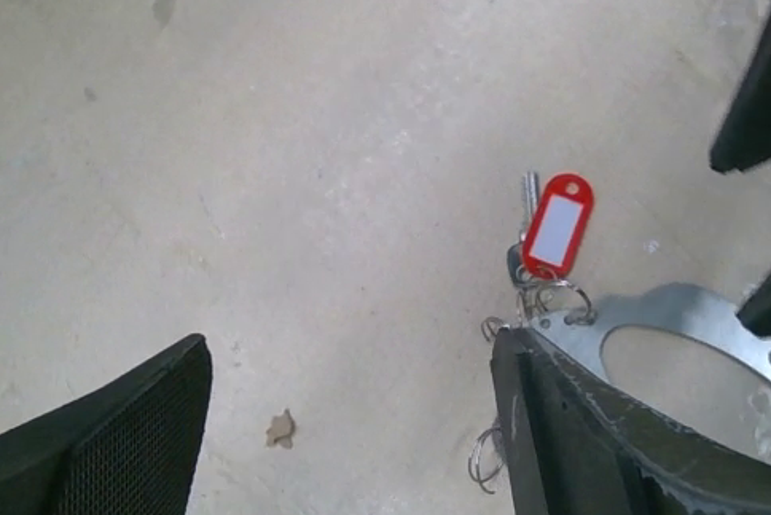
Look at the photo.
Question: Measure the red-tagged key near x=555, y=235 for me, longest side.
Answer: Taking its longest dimension, the red-tagged key near x=555, y=235 measures about 4.9 centimeters.

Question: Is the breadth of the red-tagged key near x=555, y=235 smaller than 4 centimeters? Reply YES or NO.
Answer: YES

